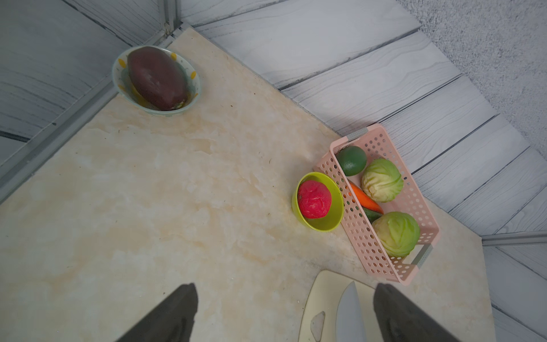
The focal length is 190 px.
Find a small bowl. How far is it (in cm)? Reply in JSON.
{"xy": [325, 223], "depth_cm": 38.2}
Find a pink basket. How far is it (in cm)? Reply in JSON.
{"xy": [371, 138], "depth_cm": 50.5}
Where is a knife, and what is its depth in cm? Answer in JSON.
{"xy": [350, 327], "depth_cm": 36.8}
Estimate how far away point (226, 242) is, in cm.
32.2
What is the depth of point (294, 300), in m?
0.340
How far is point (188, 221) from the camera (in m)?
0.307
